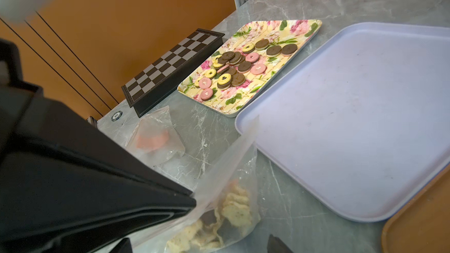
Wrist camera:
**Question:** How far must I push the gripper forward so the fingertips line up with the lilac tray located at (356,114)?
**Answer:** ~6.7 inches

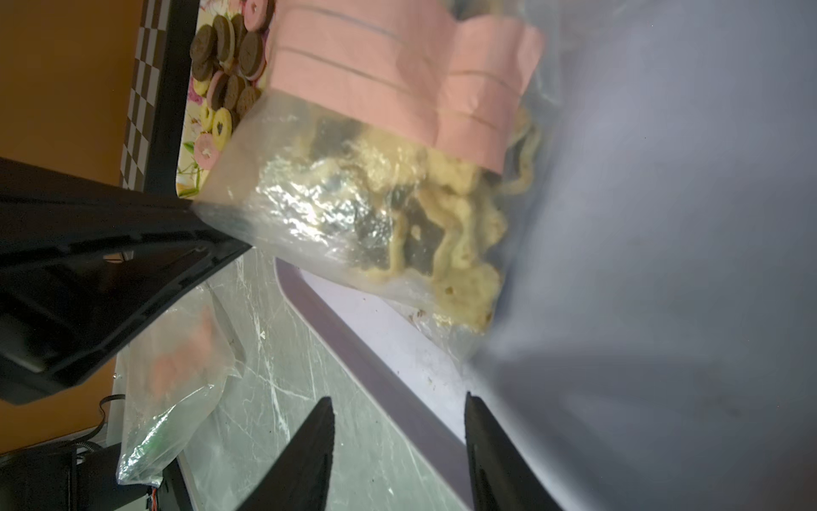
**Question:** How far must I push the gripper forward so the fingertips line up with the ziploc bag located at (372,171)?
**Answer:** ~0.7 inches

